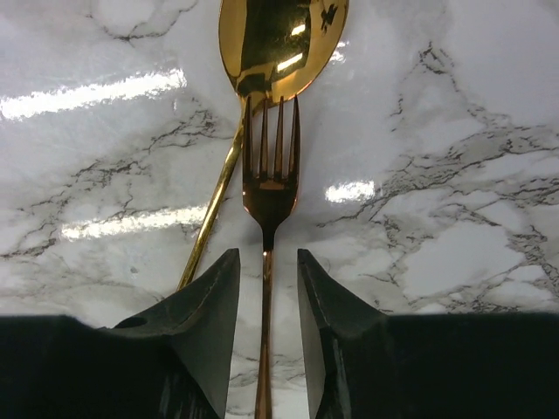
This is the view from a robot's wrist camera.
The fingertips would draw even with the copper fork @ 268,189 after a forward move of 0.8 inches.
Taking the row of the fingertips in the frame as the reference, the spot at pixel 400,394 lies below it.
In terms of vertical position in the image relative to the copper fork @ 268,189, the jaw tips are further down.
